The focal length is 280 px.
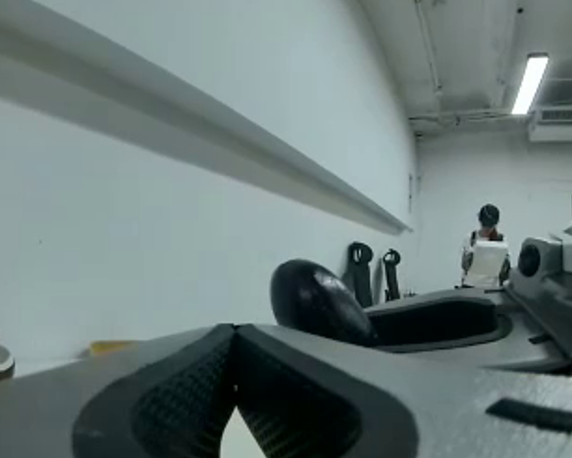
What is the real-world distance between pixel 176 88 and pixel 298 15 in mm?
837

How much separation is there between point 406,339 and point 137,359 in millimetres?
168

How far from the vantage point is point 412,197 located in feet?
13.041

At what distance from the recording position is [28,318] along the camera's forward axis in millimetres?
476

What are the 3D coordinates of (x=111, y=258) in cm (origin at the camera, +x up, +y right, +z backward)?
(-9.0, -44.7, -64.8)

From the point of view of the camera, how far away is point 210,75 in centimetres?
68.2

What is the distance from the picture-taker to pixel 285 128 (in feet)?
3.374

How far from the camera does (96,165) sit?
0.583 m

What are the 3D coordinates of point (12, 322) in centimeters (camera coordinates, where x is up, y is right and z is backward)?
(-23.6, -58.6, -44.3)

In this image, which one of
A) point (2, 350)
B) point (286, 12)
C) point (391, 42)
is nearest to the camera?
point (2, 350)

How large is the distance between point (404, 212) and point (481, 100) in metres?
1.967

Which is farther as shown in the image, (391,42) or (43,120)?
(391,42)

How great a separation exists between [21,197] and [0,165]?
0.272ft

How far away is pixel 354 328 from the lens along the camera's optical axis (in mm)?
145

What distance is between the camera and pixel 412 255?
171.05 inches

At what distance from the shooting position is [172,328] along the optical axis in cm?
84.7

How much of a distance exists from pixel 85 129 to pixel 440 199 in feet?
15.305

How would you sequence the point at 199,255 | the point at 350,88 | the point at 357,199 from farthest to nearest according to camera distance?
the point at 357,199, the point at 350,88, the point at 199,255

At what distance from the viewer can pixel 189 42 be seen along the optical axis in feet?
1.988

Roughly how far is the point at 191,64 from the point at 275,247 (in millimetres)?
883

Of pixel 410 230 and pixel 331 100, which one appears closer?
pixel 331 100

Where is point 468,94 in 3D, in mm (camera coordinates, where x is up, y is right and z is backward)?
(1688, 2509, -3307)
